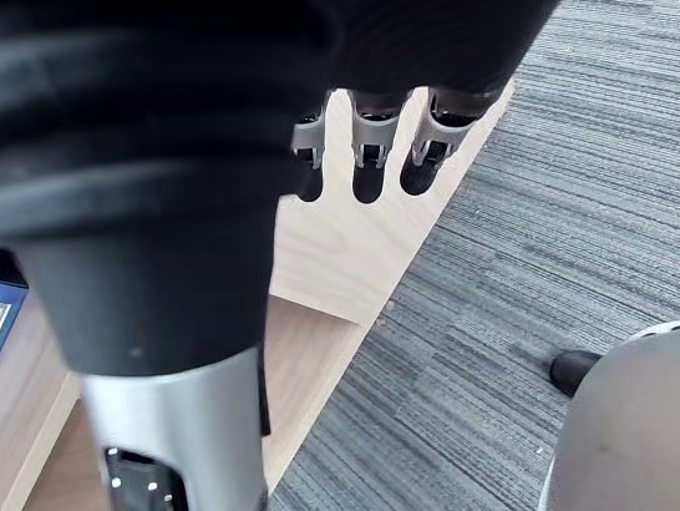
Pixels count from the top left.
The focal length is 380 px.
I want the one farther from the camera, pixel column 409, row 441 or pixel column 589, row 449.
pixel column 409, row 441
Let me know the depth of pixel column 482, row 445. Use inches.
21.9 inches
Could you work out the distance between pixel column 42, row 335 and pixel column 589, row 449 in inches?
16.0 inches
In terms of distance to the camera, which is greater: pixel column 42, row 335 or pixel column 245, row 131?
pixel column 42, row 335
Nearer to camera: pixel column 670, row 272, or pixel column 422, row 138?
pixel column 422, row 138
How much is the distance from pixel column 482, row 445 to pixel column 245, row 131 in inches?
24.6 inches
